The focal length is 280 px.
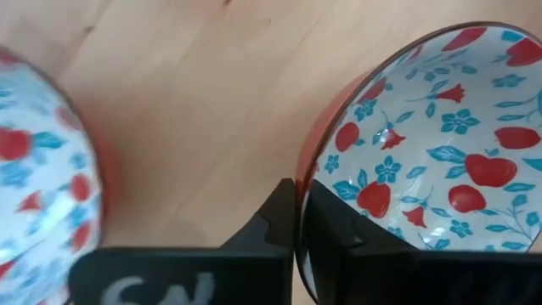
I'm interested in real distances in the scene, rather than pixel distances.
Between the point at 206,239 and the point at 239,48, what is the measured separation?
0.358 ft

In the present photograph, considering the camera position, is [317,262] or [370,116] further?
[370,116]

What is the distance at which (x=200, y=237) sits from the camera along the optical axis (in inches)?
6.27

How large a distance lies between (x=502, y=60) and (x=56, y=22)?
0.703 ft

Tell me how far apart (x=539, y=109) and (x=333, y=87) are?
0.297 ft

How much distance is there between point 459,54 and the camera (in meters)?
0.109

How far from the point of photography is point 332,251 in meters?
0.071

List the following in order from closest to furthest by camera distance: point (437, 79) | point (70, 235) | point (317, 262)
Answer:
point (317, 262), point (437, 79), point (70, 235)

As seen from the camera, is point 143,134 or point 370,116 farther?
point 143,134

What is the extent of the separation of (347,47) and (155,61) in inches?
4.14

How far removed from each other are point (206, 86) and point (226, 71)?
0.013 meters

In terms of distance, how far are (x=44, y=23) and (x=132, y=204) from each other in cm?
10.8

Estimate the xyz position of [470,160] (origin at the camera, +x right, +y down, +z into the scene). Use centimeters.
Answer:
(9.9, 0.4, 13.6)

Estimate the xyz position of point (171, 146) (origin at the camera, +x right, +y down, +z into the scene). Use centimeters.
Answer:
(-5.6, -0.3, 15.4)

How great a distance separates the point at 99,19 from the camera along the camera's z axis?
146 millimetres

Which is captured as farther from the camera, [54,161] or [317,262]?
[54,161]

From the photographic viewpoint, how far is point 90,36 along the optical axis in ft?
0.482

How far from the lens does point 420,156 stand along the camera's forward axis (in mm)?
139

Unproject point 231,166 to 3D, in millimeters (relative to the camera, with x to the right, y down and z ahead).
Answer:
(-22, 8, 156)

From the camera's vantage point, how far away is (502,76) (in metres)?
0.115

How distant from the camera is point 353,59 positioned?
15.2 centimetres

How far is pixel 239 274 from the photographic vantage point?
0.112 ft

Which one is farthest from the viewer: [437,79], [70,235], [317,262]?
[70,235]
